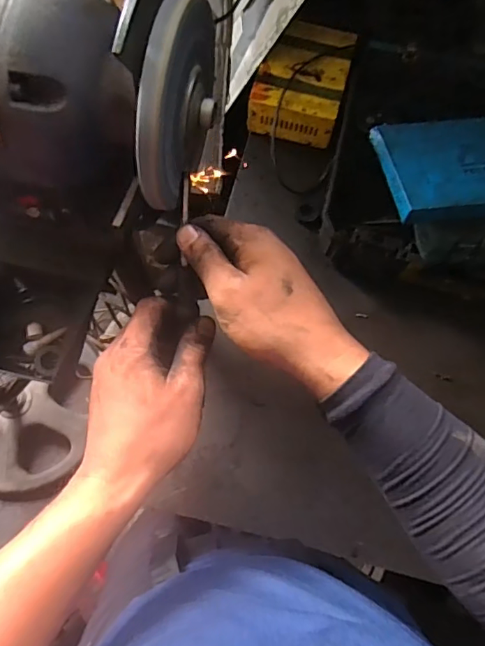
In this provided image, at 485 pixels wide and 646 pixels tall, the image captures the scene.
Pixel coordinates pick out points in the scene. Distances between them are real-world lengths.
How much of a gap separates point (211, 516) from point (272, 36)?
2.278 feet

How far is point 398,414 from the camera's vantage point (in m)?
0.318

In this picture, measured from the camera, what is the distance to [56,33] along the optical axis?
0.291m

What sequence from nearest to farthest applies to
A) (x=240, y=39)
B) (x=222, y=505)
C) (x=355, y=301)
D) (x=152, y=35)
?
(x=152, y=35) < (x=222, y=505) < (x=355, y=301) < (x=240, y=39)

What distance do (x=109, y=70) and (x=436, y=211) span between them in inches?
16.85

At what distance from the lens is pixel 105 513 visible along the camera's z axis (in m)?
0.315

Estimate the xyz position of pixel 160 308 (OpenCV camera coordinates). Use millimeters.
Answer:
(-64, -11, 388)

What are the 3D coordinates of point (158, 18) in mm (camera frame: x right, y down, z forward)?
(-49, -176, 283)

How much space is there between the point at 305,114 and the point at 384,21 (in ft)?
0.880

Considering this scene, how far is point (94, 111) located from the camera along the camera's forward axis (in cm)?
32.2

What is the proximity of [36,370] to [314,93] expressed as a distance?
57.0cm

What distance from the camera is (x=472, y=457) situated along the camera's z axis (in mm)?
320

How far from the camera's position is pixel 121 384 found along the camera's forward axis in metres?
0.347

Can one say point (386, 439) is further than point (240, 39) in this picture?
No

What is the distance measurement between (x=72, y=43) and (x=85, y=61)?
1.1 centimetres

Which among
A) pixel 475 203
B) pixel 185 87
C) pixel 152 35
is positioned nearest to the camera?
pixel 152 35

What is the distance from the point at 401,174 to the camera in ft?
1.997

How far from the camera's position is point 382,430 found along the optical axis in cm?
32.3

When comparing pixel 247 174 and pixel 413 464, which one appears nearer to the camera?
pixel 413 464

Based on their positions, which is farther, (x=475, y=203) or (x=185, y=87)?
(x=475, y=203)

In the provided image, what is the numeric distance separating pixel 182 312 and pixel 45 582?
0.203m

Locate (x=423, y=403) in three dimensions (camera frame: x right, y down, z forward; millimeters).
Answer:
(121, 54, 329)

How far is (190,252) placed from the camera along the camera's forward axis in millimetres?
360
